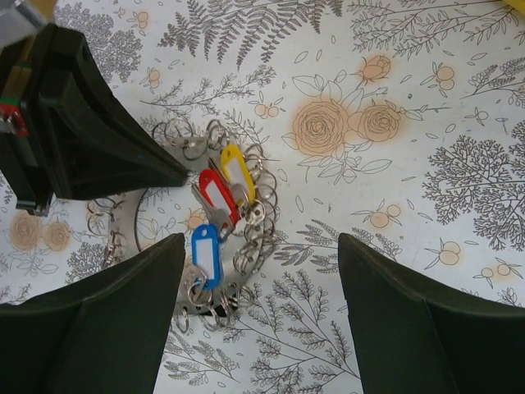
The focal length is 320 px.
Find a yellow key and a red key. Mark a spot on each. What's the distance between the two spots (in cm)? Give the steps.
Yellow key: pixel (235, 171), depth ≈ 23.5 cm
Red key: pixel (214, 189), depth ≈ 24.4 cm
Gap across the image ≈ 2.1 cm
Depth gap = 24.4 - 23.5 = 0.9 cm
Total distance = sqrt(gap across the image^2 + depth gap^2) = sqrt(2.1^2 + 0.9^2) = 2.3 cm
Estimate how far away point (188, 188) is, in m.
0.259
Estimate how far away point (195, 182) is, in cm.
25.8
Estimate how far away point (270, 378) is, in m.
0.227
